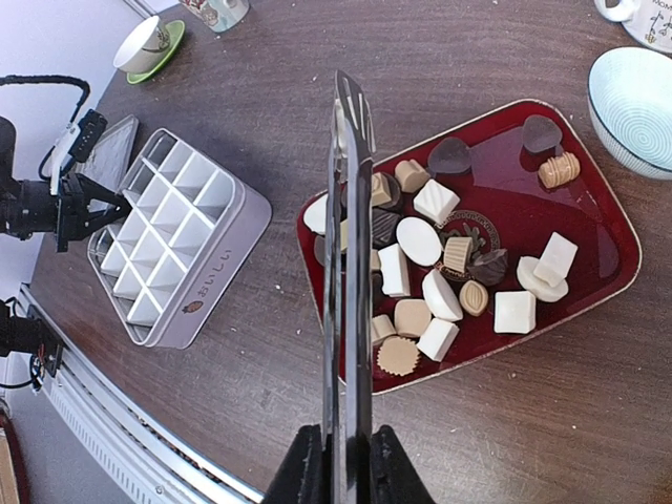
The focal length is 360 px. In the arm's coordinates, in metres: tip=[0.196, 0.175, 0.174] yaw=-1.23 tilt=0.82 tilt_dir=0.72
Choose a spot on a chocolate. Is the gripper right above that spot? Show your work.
Chocolate: pixel (488, 267)
Spot straight below the gripper: (346, 440)
Gap right in the image ≈ 0.048 m
Gap up in the image ≈ 0.082 m
Image right, in the arm's axes = (cos(yaw), sin(yaw)) = (cos(-1.23), sin(-1.23)) = (0.334, -0.942)
Image up, in the arm's axes = (-sin(yaw), cos(yaw)) = (0.942, 0.334)
Move = gap right · image right + gap up · image up = 0.048 · (0.334, -0.942) + 0.082 · (0.942, 0.334) = (0.093, -0.018) m
Goal = tip + move = (0.196, 0.175) + (0.093, -0.018) = (0.289, 0.157) m
Distance to move = √(0.093² + (-0.018)²) = 0.095 m
Lined up (within 0.02 m)? 0.095 ≥ 0.02, so no
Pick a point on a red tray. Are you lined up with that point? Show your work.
Red tray: pixel (507, 207)
Spot straight below the gripper: (346, 440)
Gap right in the image ≈ 0.070 m
Gap up in the image ≈ 0.130 m
Image right, in the arm's axes = (cos(yaw), sin(yaw)) = (cos(-1.23), sin(-1.23)) = (0.334, -0.942)
Image up, in the arm's axes = (-sin(yaw), cos(yaw)) = (0.942, 0.334)
Move = gap right · image right + gap up · image up = 0.070 · (0.334, -0.942) + 0.130 · (0.942, 0.334) = (0.146, -0.023) m
Goal = tip + move = (0.196, 0.175) + (0.146, -0.023) = (0.342, 0.152) m
Distance to move = √(0.146² + (-0.023)²) = 0.148 m
Lined up (within 0.02 m)? 0.148 ≥ 0.02, so no
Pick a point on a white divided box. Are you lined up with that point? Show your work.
White divided box: pixel (166, 263)
Spot straight below the gripper: (346, 440)
Gap right in the image ≈ -0.223 m
Gap up in the image ≈ 0.112 m
Image right, in the arm's axes = (cos(yaw), sin(yaw)) = (cos(-1.23), sin(-1.23)) = (0.334, -0.942)
Image up, in the arm's axes = (-sin(yaw), cos(yaw)) = (0.942, 0.334)
Move = gap right · image right + gap up · image up = -0.223 · (0.334, -0.942) + 0.112 · (0.942, 0.334) = (0.031, 0.247) m
Goal = tip + move = (0.196, 0.175) + (0.031, 0.247) = (0.227, 0.422) m
Distance to move = √(0.031² + 0.247²) = 0.249 m
Lined up (within 0.02 m)? 0.249 ≥ 0.02, so no
